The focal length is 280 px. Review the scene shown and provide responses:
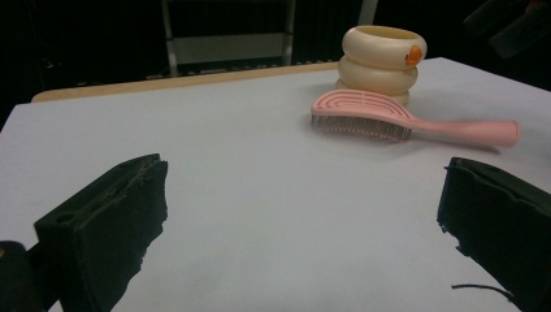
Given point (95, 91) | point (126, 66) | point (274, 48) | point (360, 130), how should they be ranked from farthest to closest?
point (274, 48) > point (126, 66) > point (95, 91) > point (360, 130)

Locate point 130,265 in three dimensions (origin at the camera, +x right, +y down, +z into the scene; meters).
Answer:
(-0.037, 0.028, 0.072)

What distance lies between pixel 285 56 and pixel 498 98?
1571 millimetres

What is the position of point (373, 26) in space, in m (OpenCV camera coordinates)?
(0.136, -0.180, 0.390)

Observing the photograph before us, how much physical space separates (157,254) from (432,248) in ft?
0.631

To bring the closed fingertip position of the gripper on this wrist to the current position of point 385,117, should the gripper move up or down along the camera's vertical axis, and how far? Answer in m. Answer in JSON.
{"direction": "up", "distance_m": 0.049}

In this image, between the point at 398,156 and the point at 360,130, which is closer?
the point at 398,156

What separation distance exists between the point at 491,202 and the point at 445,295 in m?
0.137

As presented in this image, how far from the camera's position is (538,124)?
392mm

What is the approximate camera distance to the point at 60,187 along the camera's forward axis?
0.754 ft

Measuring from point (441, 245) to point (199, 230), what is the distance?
17.8 cm

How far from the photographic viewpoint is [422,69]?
576mm

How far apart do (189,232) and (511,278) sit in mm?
182

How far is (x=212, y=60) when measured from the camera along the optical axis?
177.3 centimetres

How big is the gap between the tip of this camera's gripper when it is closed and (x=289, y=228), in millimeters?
108

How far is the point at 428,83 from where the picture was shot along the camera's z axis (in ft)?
1.650

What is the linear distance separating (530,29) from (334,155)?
0.190 metres

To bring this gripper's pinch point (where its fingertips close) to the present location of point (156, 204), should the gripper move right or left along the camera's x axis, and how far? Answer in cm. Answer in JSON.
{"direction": "left", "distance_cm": 4.5}

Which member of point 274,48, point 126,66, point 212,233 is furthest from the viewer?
point 274,48

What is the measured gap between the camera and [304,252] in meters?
0.194

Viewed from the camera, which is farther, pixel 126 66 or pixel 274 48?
pixel 274 48

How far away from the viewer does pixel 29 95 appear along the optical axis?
114.6cm

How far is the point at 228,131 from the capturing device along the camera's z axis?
1.052 ft

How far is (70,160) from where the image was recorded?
0.853 feet

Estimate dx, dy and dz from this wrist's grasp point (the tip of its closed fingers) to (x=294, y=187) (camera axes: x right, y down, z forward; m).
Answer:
(0.007, 0.020, 0.136)

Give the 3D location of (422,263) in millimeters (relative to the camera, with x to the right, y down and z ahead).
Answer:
(102, 74, 193)
